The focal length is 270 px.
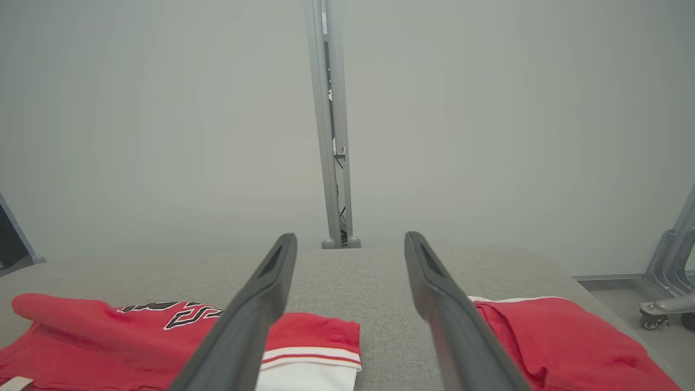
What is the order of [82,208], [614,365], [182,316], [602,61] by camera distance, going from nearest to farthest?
[614,365]
[182,316]
[602,61]
[82,208]

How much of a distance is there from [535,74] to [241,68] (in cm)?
68.3

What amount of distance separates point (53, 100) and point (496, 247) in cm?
109.8

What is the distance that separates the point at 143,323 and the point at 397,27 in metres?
0.697

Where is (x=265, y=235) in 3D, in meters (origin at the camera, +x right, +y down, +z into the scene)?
(-0.244, 0.056, 0.804)

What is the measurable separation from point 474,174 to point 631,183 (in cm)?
43.4

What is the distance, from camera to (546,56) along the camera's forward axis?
0.588 meters

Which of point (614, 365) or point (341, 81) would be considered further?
point (341, 81)

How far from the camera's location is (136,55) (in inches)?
24.07

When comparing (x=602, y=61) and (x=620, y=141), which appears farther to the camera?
(x=620, y=141)

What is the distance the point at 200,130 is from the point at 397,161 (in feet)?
1.680

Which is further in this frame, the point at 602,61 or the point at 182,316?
the point at 602,61

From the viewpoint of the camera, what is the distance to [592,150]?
0.666 meters

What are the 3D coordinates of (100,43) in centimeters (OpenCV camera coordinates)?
(-57.9, -41.0, 59.8)

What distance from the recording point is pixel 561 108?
2.071 ft

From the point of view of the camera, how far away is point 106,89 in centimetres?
64.0

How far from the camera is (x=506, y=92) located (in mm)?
624

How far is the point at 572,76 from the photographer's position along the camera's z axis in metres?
0.600

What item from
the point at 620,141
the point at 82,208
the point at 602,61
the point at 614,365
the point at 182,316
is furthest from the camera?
the point at 82,208

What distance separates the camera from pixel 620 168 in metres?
0.679

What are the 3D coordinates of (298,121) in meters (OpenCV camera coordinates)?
(-0.123, -0.241, 0.671)

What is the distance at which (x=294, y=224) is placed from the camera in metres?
0.789

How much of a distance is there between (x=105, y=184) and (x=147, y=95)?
0.299 metres
